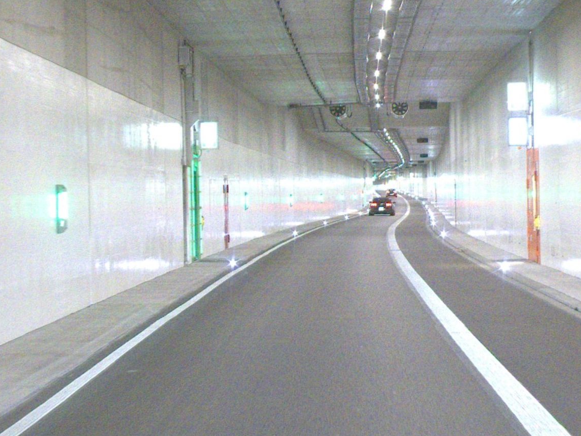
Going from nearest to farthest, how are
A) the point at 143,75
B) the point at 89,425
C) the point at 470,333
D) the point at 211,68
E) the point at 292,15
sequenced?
the point at 89,425 < the point at 470,333 < the point at 143,75 < the point at 292,15 < the point at 211,68

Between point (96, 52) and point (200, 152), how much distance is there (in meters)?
14.5

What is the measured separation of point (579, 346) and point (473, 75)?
102 feet

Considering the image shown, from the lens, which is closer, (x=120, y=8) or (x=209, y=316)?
(x=209, y=316)

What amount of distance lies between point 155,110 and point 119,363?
45.6ft

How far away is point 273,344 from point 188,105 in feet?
55.5

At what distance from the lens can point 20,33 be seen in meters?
17.8

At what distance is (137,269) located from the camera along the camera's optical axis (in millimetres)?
27206

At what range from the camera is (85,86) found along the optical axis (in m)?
21.9

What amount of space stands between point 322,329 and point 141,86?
8255 millimetres

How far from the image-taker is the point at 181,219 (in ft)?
111

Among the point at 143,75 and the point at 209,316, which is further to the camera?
the point at 143,75

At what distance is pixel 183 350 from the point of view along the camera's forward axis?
17.7m

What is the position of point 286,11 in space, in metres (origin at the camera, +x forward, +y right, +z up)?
(32.22, -0.07, 3.77)

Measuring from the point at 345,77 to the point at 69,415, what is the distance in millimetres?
37481

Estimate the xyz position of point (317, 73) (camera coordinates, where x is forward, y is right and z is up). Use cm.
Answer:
(4782, 74, 392)

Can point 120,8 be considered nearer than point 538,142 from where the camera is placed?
Yes

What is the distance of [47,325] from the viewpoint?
1927 centimetres

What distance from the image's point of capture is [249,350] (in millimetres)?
17936

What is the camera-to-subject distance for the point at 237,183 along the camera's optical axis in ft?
156

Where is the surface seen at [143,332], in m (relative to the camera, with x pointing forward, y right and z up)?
(19.70, -1.65, -1.28)

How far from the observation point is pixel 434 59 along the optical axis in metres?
43.7

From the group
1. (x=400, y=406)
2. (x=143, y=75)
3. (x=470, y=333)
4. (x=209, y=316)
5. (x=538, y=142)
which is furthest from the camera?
(x=538, y=142)
